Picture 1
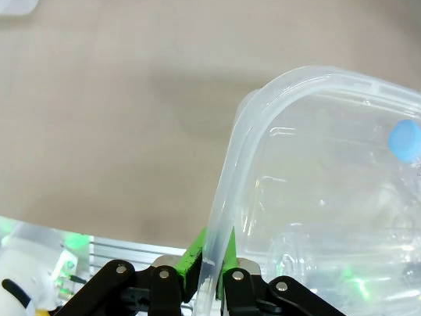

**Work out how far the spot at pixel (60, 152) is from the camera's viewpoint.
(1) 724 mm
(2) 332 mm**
(2) 332 mm

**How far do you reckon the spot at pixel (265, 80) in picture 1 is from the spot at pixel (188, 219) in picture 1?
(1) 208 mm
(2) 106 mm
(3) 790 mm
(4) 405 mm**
(1) 208 mm

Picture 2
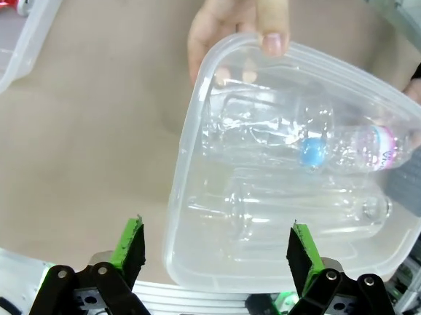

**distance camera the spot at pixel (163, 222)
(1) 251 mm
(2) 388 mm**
(2) 388 mm

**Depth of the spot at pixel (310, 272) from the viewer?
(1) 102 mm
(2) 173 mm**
(1) 102 mm

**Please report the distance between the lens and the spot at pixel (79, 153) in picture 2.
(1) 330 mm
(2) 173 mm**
(1) 330 mm

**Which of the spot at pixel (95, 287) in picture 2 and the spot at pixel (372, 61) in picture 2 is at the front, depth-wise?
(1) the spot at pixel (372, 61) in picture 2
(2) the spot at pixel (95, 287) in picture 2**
(2) the spot at pixel (95, 287) in picture 2

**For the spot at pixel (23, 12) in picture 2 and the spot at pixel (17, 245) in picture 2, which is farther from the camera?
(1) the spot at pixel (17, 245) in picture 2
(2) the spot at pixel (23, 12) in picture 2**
(1) the spot at pixel (17, 245) in picture 2

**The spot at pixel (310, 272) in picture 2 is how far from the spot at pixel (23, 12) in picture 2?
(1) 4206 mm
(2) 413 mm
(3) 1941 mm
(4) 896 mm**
(2) 413 mm

